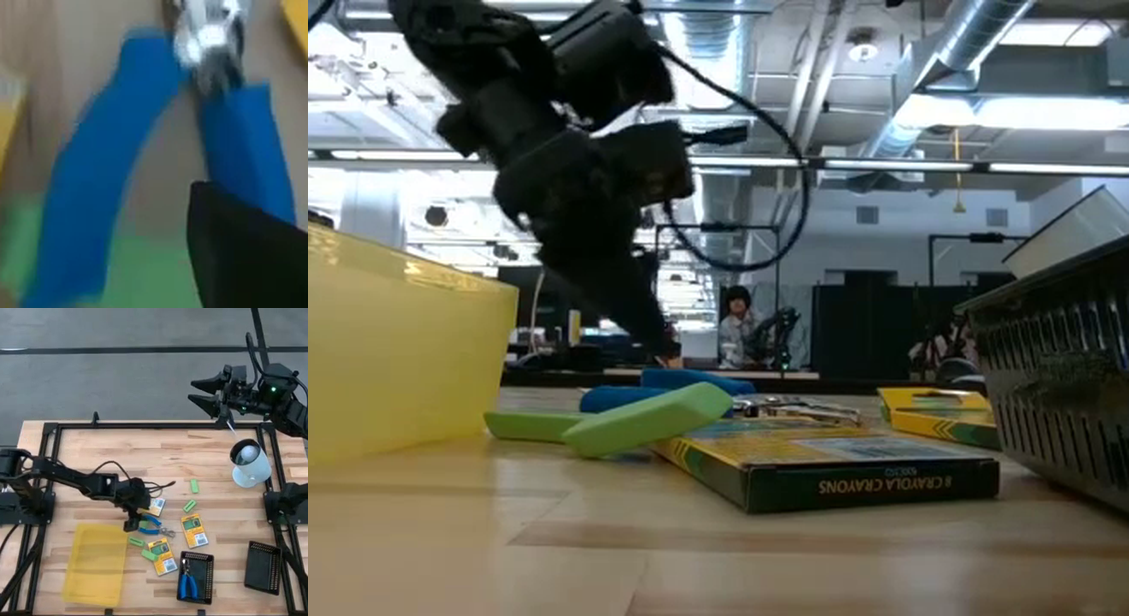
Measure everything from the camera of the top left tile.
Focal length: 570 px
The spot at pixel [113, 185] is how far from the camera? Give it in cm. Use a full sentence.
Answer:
From the lens, the spot at pixel [113, 185] is about 13.0 cm away.
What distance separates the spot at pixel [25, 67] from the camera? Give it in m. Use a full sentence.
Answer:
The spot at pixel [25, 67] appears at a camera distance of 0.158 m.
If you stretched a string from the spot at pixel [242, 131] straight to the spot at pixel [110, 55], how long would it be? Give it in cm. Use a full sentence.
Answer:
The segment joining the spot at pixel [242, 131] and the spot at pixel [110, 55] has a length of 4.4 cm.
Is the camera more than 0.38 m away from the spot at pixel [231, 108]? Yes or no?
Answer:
No
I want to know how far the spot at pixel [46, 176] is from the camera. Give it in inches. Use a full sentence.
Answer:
The range from the camera to the spot at pixel [46, 176] is 6.1 in.
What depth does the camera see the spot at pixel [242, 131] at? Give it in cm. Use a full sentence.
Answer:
The range from the camera to the spot at pixel [242, 131] is 15.8 cm.
